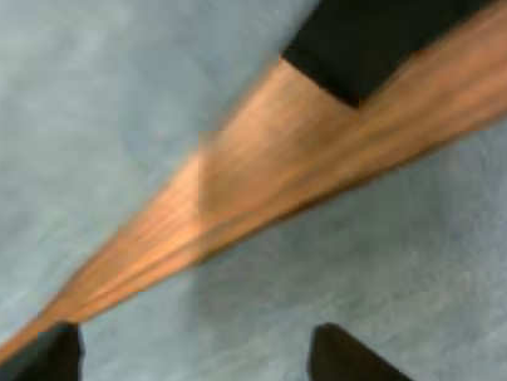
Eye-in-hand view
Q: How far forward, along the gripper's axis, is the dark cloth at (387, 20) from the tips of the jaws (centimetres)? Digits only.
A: 8.3
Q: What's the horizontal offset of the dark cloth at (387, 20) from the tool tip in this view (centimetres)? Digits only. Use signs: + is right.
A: +6.7
